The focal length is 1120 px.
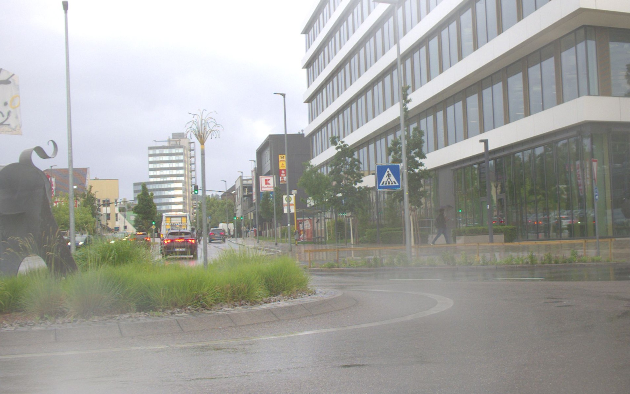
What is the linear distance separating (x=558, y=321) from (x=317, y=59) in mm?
21086

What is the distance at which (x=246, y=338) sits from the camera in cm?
1301

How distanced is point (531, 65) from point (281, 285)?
44900 mm

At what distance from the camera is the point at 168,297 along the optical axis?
15.0m

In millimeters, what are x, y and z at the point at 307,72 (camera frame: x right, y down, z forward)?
(-146, -3634, 34086)

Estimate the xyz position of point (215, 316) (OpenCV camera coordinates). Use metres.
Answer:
(-1.29, 1.62, 14.85)

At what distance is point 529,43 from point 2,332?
42.9 meters

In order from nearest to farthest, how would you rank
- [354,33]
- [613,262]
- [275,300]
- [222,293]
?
[222,293], [275,300], [613,262], [354,33]

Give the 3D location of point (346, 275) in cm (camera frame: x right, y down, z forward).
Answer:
(104, 251, 3445)

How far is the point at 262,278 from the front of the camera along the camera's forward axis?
626 inches

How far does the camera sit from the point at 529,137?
57.2 metres

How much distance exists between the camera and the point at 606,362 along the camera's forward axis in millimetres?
10294

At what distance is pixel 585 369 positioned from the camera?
962 centimetres

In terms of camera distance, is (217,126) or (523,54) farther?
(523,54)

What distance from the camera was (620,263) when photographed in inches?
1218

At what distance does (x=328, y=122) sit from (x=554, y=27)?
63.6ft

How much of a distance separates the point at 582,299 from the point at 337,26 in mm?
18029

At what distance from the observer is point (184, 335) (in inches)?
543

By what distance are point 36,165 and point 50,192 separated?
0.49m

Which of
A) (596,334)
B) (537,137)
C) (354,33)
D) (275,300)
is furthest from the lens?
(537,137)

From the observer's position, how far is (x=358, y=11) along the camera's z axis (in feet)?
111

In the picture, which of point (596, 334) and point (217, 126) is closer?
point (596, 334)

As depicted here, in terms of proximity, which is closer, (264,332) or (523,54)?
(264,332)
